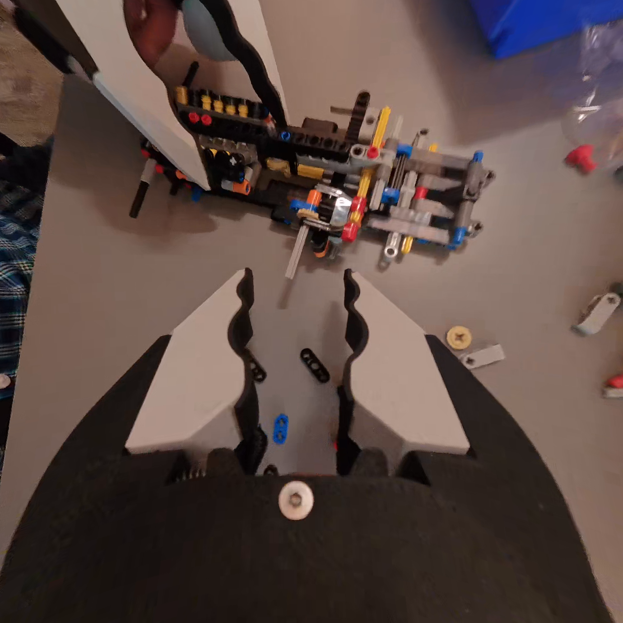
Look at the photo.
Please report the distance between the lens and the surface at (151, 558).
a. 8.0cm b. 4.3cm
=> b. 4.3cm
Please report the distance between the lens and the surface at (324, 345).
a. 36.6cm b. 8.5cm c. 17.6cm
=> c. 17.6cm
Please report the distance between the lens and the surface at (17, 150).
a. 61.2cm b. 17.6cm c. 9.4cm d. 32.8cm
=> d. 32.8cm
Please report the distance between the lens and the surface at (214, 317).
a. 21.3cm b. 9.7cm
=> b. 9.7cm
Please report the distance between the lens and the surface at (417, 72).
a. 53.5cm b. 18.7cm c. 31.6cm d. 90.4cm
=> b. 18.7cm
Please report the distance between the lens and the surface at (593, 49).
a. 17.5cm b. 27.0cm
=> a. 17.5cm
